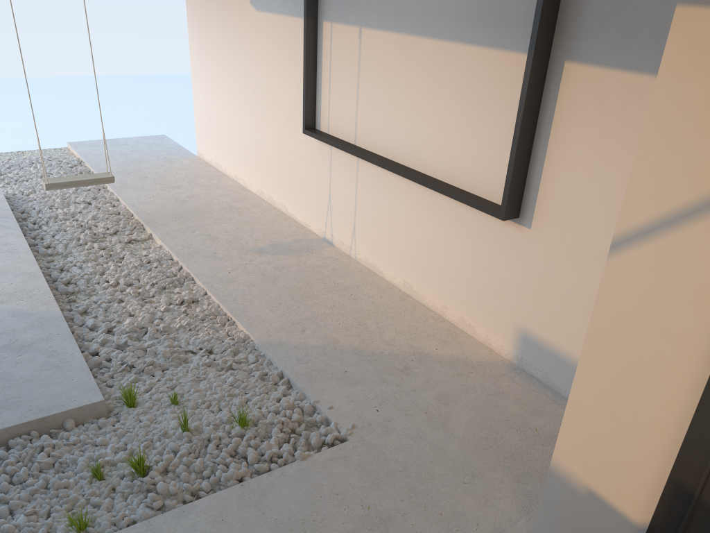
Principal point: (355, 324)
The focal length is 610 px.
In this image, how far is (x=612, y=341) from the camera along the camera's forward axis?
1.70 metres

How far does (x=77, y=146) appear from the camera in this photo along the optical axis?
654 centimetres

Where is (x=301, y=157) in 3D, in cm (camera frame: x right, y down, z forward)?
(-40, -126, 461)

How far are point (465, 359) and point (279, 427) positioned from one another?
111cm

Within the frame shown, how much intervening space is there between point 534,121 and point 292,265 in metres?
1.95

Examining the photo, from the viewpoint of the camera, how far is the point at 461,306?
11.4 feet

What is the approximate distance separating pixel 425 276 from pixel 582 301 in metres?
1.11

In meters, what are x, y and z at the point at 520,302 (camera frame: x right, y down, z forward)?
(0.83, -0.11, 3.08)

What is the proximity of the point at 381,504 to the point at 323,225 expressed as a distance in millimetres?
2684

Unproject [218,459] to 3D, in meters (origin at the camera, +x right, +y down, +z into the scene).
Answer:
(-0.54, 0.54, 2.45)

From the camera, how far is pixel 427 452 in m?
2.58

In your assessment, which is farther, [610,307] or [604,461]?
[604,461]

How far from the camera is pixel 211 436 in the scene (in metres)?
2.55

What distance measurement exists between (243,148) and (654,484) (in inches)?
182

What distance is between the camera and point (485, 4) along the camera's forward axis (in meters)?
2.80

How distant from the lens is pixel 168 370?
120 inches

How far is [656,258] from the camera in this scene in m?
1.54

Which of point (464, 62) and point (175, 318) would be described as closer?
point (464, 62)

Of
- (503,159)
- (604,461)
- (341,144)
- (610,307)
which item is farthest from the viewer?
(341,144)

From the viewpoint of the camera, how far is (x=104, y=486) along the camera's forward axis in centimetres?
234

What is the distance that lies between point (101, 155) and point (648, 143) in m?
6.00

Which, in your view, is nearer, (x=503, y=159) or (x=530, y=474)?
(x=530, y=474)

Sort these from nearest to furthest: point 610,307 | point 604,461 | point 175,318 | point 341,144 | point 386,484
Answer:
point 610,307 → point 604,461 → point 386,484 → point 175,318 → point 341,144
